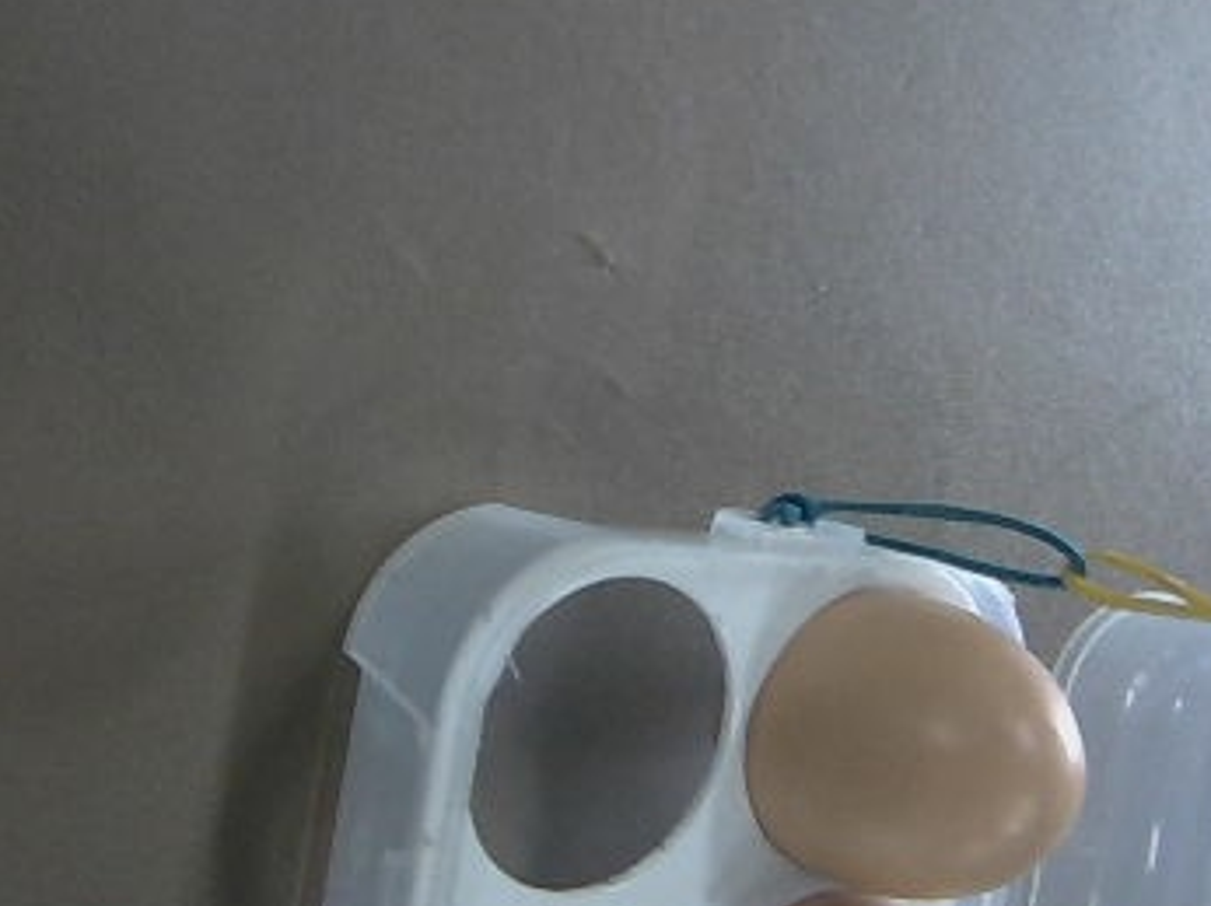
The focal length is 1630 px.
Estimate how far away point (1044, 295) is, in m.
0.305
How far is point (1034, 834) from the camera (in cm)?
22.5
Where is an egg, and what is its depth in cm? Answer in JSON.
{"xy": [911, 743], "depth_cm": 22.2}
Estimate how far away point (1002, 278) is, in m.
0.297
